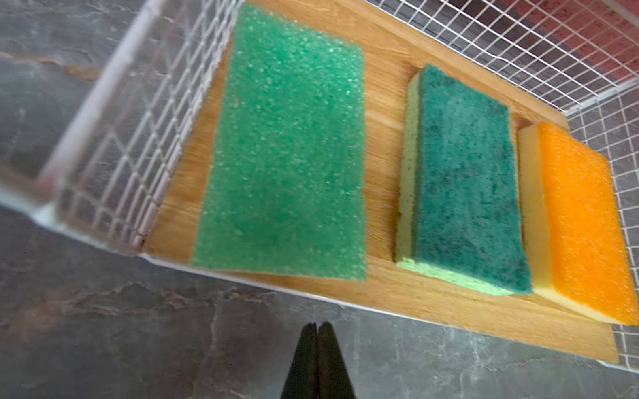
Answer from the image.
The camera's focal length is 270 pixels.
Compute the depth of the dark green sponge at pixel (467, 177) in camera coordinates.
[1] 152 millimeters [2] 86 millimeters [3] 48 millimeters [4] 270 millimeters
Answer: [1] 152 millimeters
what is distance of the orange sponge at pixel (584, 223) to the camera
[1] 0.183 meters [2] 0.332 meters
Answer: [1] 0.183 meters
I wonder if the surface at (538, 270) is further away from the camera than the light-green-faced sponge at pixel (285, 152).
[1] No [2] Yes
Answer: [2] Yes
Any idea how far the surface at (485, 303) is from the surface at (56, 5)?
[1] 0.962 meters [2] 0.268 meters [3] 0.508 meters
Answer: [2] 0.268 meters
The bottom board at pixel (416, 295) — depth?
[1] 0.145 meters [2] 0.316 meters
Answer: [1] 0.145 meters
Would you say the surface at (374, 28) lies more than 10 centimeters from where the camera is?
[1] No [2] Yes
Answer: [2] Yes
